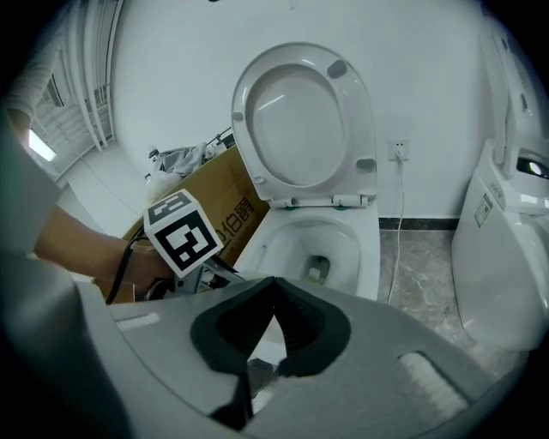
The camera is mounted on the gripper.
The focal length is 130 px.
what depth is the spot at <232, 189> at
~47.8 cm
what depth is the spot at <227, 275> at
~18.6 cm
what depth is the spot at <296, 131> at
~27.5 cm
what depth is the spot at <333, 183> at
~30.1 cm
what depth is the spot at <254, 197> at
~56.4 cm
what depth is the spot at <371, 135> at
~19.1 cm
